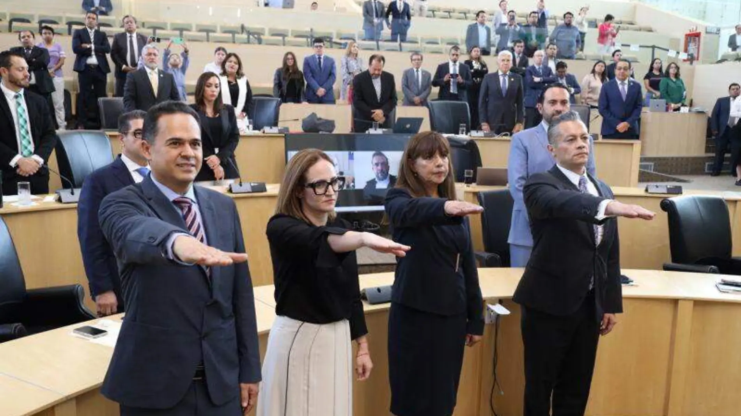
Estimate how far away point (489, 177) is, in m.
4.809
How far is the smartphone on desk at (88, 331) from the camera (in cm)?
232.0
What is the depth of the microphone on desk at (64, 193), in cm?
392.4
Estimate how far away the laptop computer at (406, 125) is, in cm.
628.5
